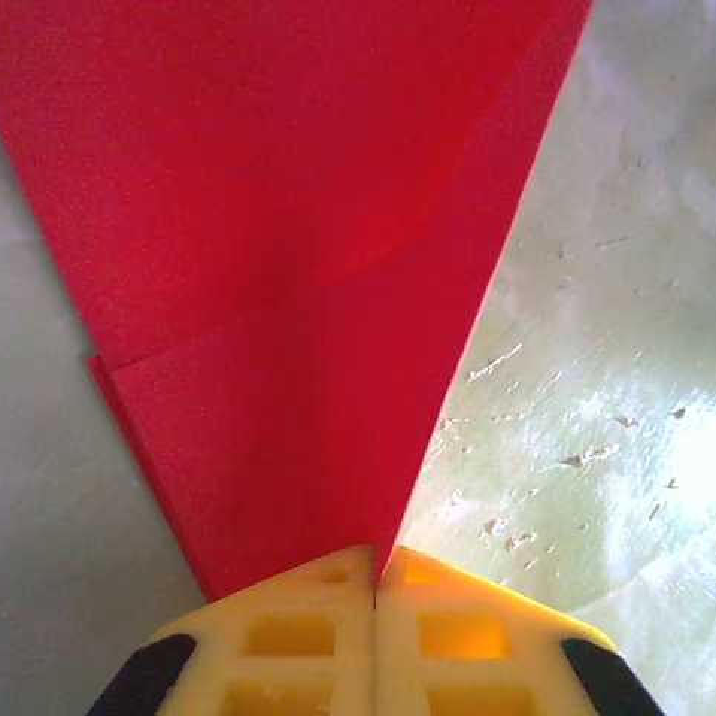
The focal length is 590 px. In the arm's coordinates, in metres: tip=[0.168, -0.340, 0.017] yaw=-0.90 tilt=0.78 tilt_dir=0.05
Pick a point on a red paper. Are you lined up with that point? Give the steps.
Red paper: at (273, 187)
Where the gripper would land, going straight down: (363, 536)
Offset right in the picture ≈ -0.018 m
Offset up in the picture ≈ 0.056 m
Picture right, in the arm's axes = (cos(yaw), sin(yaw)) = (cos(-0.90), sin(-0.90)) = (0.622, -0.783)
Picture up, in the arm's axes = (-sin(yaw), cos(yaw)) = (0.783, 0.622)
Move = offset right × picture right + offset up × picture up = -0.018 × (0.622, -0.783) + 0.056 × (0.783, 0.622) = (0.033, 0.049) m
Goal = tip + move = (0.168, -0.340) + (0.033, 0.049) = (0.201, -0.291) m
Length of the move = √(0.033² + 0.049²) = 0.059 m
Lined up (within 0.02 m)? 0.059 ≥ 0.02, so no
